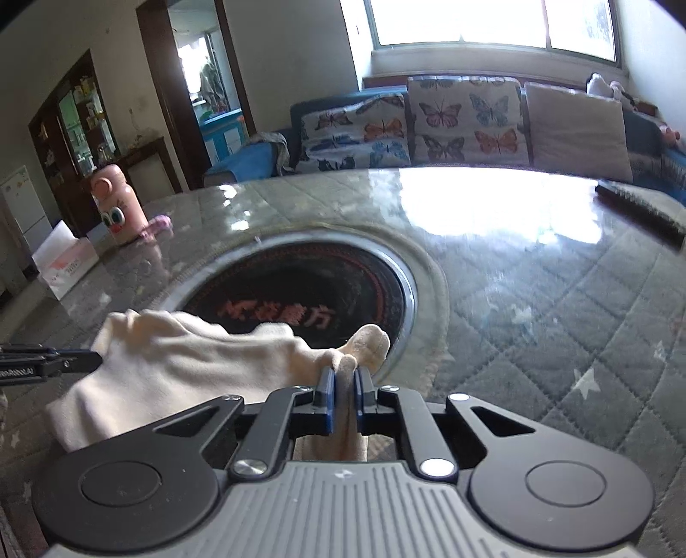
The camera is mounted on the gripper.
Judging by depth only, is pixel x=162, y=310 nearer to the viewer than pixel x=254, y=153? -> yes
Camera-to-pixel x=152, y=271 range in inches? Leave out the unit. -> 15.0
Distance of pixel x=294, y=115 from camera < 100 in? -> yes
Does the gap between the lens and pixel x=102, y=331 exceed 18 in? -> no
